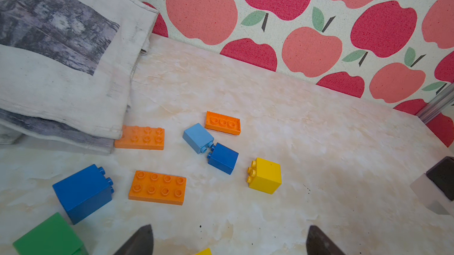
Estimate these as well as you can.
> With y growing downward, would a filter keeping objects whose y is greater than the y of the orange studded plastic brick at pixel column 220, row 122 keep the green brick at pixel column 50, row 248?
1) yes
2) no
1) yes
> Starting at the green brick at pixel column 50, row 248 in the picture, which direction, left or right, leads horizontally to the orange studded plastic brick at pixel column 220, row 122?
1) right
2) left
1) right
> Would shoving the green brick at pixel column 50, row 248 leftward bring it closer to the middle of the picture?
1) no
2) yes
1) no
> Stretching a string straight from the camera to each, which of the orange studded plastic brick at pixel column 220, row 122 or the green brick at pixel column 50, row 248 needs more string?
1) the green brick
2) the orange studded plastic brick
2) the orange studded plastic brick
